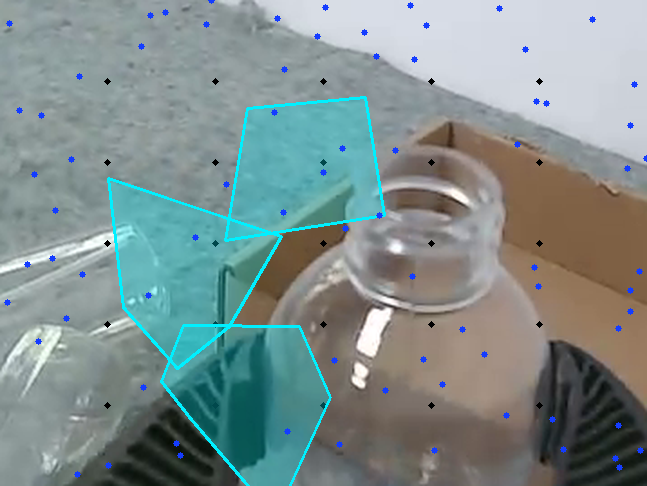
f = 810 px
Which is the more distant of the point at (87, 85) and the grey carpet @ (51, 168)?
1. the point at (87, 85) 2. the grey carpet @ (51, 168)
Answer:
1.
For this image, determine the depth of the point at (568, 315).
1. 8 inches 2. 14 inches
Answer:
2.
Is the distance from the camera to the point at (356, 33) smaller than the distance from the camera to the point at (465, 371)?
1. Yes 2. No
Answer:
2.
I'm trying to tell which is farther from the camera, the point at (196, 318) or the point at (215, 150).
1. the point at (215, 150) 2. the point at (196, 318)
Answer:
1.
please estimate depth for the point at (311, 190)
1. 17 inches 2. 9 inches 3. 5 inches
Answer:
1.
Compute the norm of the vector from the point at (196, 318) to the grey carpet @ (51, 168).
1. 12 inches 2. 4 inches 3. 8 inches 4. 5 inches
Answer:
4.
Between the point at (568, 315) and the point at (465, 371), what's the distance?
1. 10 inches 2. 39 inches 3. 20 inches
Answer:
1.
